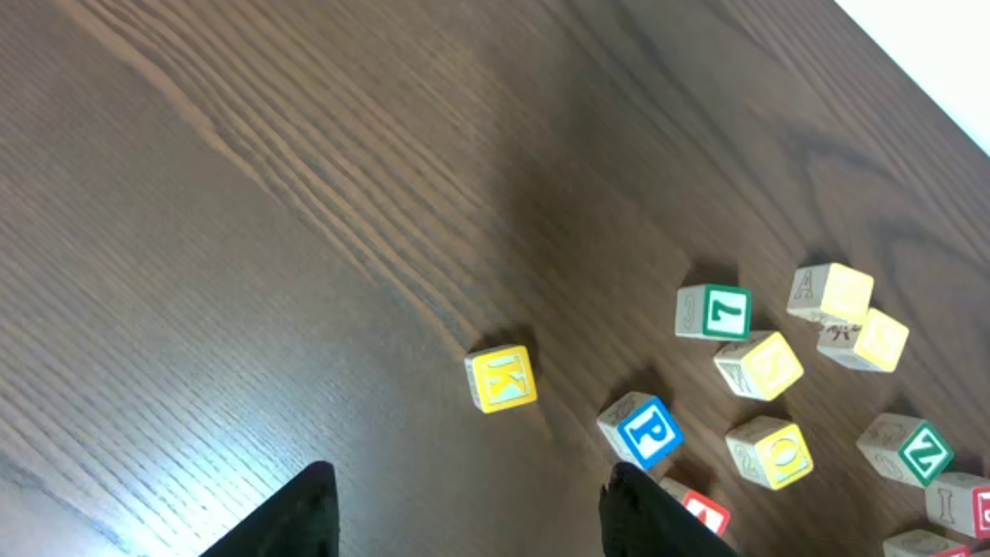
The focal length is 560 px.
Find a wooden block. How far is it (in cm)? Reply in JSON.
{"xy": [831, 287], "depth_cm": 32.8}
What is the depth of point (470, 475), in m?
0.320
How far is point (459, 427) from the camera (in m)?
0.321
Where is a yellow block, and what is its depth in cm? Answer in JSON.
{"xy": [784, 458], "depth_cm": 31.7}
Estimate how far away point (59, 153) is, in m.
0.297
